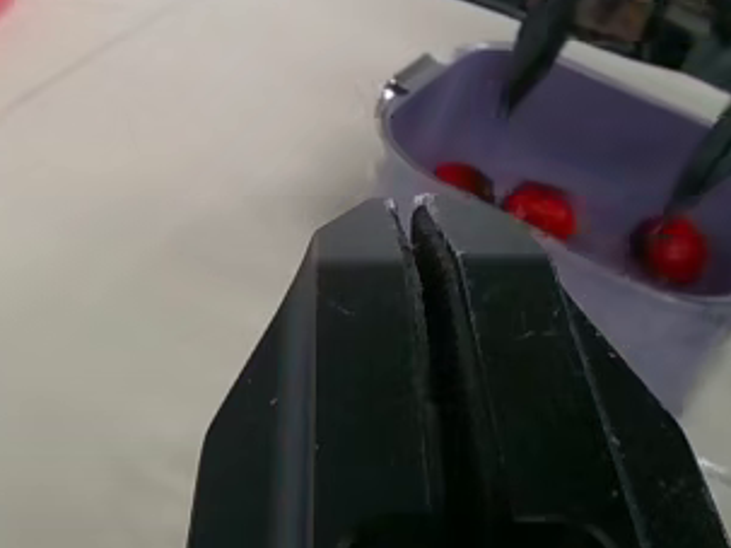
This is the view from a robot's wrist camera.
Depth reading at the surface at (x=529, y=203)?
[A] 0.80 m
[B] 0.19 m
[C] 0.39 m
[D] 0.10 m
[C] 0.39 m
Depth reading at the surface at (x=662, y=319)?
[A] 0.54 m
[B] 0.31 m
[B] 0.31 m
Depth reading at the surface at (x=539, y=334)?
[A] 0.07 m
[B] 0.14 m
[A] 0.07 m
Depth reading at the surface at (x=681, y=341)?
[A] 0.16 m
[B] 0.32 m
[B] 0.32 m
Depth reading at the surface at (x=515, y=92)?
[A] 0.39 m
[B] 0.18 m
[A] 0.39 m
